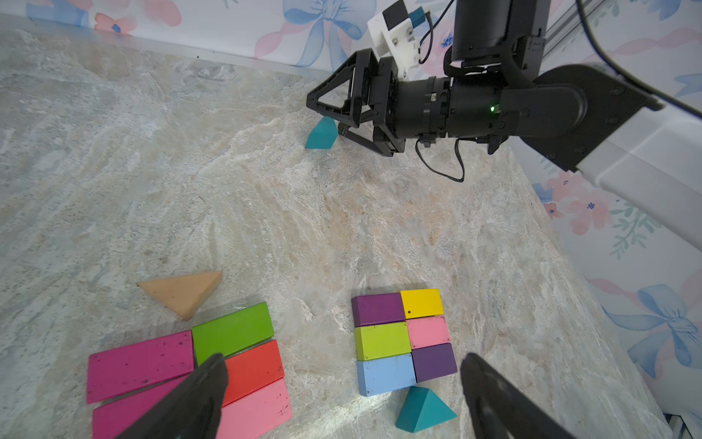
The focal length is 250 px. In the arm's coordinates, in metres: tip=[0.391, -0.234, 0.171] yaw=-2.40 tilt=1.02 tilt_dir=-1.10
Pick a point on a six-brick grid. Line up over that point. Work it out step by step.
Six-brick grid: at (402, 338)
Where the gripper would land: (279, 364)
Gap right in the image ~ 0.131 m
Gap up in the image ~ 0.023 m
Image right, in the arm's axes = (cos(yaw), sin(yaw)) = (cos(-2.40), sin(-2.40)) = (-0.737, -0.675)
Image up, in the arm's axes = (-sin(yaw), cos(yaw)) = (0.675, -0.737)
Move = gap right * image right + gap up * image up = 0.131 * (-0.737, -0.675) + 0.023 * (0.675, -0.737) = (-0.081, -0.105) m
Target = tip + move = (0.391, -0.234) + (-0.081, -0.105) = (0.310, -0.339) m
Distance to move = sqrt((-0.081)**2 + (-0.105)**2) = 0.133 m
Lined up before moving (within 0.02 m)? 0.133 >= 0.02, so no
